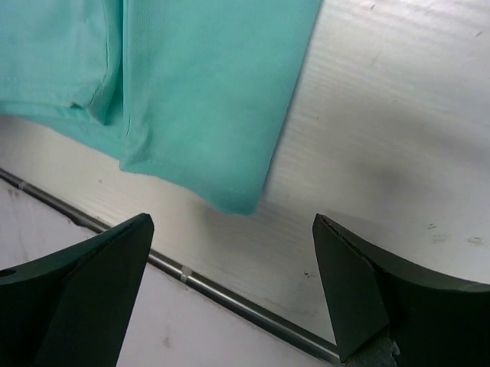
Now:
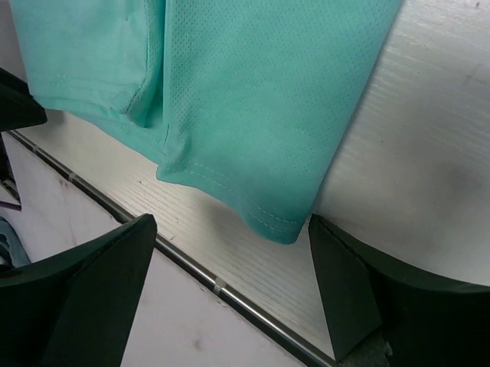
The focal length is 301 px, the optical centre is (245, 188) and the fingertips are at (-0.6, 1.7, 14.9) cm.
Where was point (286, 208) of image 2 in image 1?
[243, 182]
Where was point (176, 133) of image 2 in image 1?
[138, 125]
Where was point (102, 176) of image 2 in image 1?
[57, 181]
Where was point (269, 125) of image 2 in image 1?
[223, 111]
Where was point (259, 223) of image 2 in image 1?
[221, 199]
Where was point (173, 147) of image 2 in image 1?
[135, 139]
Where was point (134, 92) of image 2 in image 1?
[96, 87]
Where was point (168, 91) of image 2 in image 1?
[129, 86]
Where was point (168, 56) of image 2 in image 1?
[127, 54]
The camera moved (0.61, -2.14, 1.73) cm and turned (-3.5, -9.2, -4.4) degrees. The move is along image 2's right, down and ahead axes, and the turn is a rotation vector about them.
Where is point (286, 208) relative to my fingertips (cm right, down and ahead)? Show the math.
In image 1: (243, 182)
Lens distortion: small
Corrected for the turn = (243, 182) rotated by (3.5, 9.2, 4.4) degrees = (293, 165)
Disparity in y = 165 - 208 = -43 px
Pixels from centre = 165 - 188 = -23 px
Depth = (focal length * move down - pixels from centre * move ahead) / disparity = (301 * (-2.14) - (-23) * 1.73) / (-43) = (-644.14 - (-39.79)) / (-43) = -604.35 / (-43) = 14.1 cm
Right of the camera = (x - centre x) * depth / focal length = (286 - 245) * 14.1 / 301 = 1.9 cm
Down from the camera = (y - centre y) * depth / focal length = (208 - 188) * 14.1 / 301 = 0.9 cm
From the fingertips = (right, down, depth) - fingertips = (1.9, 0.9, 14.1) - (-0.6, 1.7, 14.9) = (2.5, -0.8, -0.8) cm
Between the fingers? maybe
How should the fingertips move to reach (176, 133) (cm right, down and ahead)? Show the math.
In image 1: (138, 125)
Lens distortion: small
Corrected for the turn = (138, 125) rotated by (3.5, 9.2, 4.4) degrees = (194, 103)
Disparity in y = 103 - 133 = -30 px
Pixels from centre = 103 - 188 = -85 px
Depth = (focal length * move down - pixels from centre * move ahead) / disparity = (301 * (-2.14) - (-85) * 1.73) / (-30) = (-644.14 - (-147.05)) / (-30) = -497.09 / (-30) = 16.6 cm
Right of the camera = (x - centre x) * depth / focal length = (176 - 245) * 16.6 / 301 = -3.8 cm
Down from the camera = (y - centre y) * depth / focal length = (133 - 188) * 16.6 / 301 = -3.0 cm
From the fingertips = (right, down, depth) - fingertips = (-3.8, -3.0, 16.6) - (-0.6, 1.7, 14.9) = (-3.2, -4.7, 1.7) cm
Between the fingers? no
